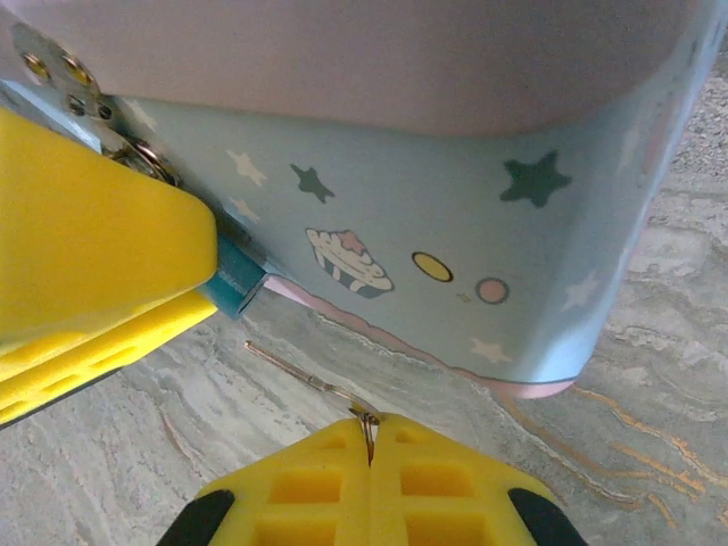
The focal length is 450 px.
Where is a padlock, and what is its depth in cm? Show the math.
Position in the image: (232, 283)
Edges: (211, 298), (245, 254)
Size in the image = sqrt((245 - 211)^2 + (298 - 254)^2) = 56 px
Physical size ≈ 1.1 cm
Depth = focal length * physical size / size in the image = 450 * 1.1 / 56 = 8.8 cm
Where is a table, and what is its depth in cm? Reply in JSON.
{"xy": [592, 456], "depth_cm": 12.3}
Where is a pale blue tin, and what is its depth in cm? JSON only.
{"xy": [455, 205], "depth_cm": 5.4}
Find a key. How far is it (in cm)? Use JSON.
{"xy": [305, 377], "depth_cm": 16.5}
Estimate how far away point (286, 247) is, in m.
0.08
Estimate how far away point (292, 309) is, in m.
0.17
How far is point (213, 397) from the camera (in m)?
0.18
